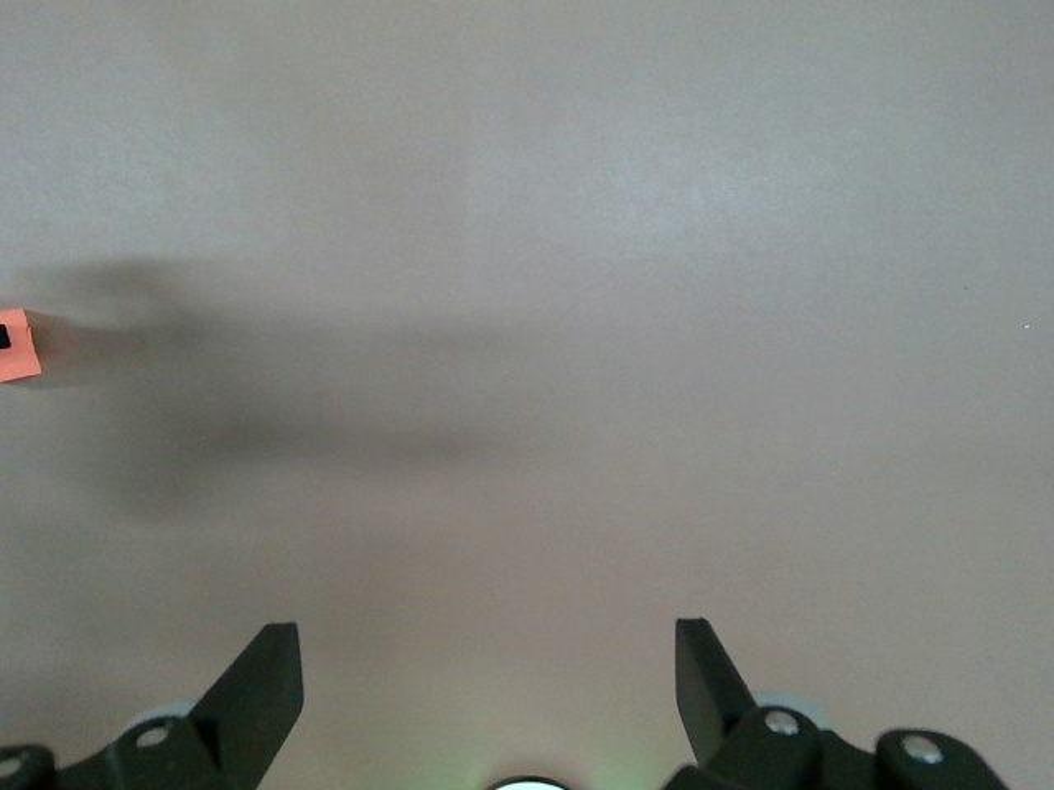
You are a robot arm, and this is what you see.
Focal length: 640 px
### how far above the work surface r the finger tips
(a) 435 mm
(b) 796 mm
a

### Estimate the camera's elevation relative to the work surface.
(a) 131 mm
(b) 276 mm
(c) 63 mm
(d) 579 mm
d

